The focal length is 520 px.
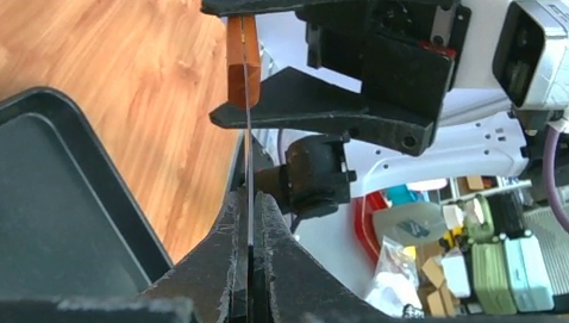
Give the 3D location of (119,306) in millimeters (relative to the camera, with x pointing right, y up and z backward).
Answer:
(-11, -9, -33)

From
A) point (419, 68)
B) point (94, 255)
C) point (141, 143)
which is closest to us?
point (419, 68)

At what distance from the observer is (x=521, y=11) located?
0.806 feet

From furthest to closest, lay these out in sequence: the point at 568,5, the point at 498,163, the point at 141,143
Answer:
the point at 498,163 > the point at 141,143 > the point at 568,5

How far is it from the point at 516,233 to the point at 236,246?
4.626 meters

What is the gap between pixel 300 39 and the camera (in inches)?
33.02

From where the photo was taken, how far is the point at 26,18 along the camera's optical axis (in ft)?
1.424

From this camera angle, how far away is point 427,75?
28.0 cm

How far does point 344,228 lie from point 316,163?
0.395 meters

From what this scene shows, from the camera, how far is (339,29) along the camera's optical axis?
0.948 feet

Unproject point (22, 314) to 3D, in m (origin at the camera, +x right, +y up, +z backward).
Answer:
(-0.017, -0.010, -0.032)

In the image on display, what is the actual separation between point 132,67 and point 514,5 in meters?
0.406

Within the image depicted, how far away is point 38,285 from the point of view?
1.234ft

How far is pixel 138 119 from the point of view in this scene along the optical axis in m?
0.530

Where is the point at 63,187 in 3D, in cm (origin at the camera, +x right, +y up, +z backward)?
(-18.5, -2.2, -42.1)

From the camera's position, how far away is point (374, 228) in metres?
1.075

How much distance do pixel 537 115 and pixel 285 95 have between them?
13.1cm

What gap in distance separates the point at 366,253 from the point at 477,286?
10.877 ft

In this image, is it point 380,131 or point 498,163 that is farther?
point 498,163

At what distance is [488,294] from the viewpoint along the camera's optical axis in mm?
3958

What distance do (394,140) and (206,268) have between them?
0.226 meters

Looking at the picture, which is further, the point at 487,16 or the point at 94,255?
the point at 94,255

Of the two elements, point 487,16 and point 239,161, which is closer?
point 487,16
